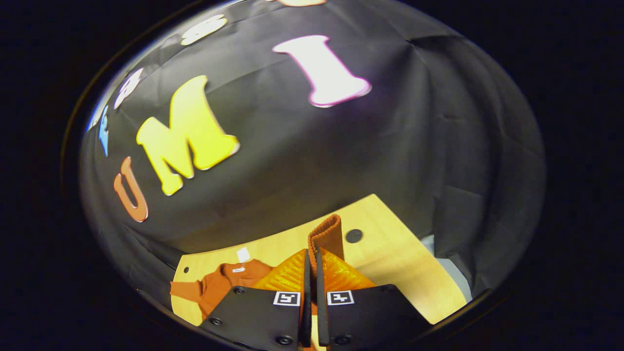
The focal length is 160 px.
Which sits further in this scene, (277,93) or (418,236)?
(418,236)

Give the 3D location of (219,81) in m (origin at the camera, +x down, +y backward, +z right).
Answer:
(-0.316, -0.297, -0.265)

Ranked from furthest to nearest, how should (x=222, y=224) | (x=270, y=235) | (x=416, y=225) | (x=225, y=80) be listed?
(x=416, y=225) → (x=270, y=235) → (x=222, y=224) → (x=225, y=80)

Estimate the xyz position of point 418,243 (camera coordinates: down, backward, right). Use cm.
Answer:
(18.0, -29.3, 26.0)

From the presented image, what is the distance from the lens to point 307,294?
0.064 metres

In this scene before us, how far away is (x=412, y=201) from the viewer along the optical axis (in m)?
0.557

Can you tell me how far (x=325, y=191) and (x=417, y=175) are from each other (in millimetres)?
366

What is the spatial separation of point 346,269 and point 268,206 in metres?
0.416

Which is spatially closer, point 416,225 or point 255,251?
point 255,251

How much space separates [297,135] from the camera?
0.391m

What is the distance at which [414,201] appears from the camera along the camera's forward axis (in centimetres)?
55.9

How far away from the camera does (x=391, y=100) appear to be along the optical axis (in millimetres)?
379

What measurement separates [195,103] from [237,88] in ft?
0.452

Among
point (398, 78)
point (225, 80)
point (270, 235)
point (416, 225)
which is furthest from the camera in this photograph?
point (416, 225)

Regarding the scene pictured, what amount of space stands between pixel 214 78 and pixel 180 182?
381mm

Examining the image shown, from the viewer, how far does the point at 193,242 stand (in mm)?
484

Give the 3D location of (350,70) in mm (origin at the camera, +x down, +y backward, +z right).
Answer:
(-350, -331, 107)

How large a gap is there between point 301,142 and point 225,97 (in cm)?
26.4

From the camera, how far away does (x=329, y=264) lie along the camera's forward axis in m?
0.101

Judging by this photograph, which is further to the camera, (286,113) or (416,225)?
(416,225)

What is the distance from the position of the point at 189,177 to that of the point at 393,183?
0.681 meters

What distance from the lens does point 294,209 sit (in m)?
0.498

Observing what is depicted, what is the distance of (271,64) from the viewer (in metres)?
0.306
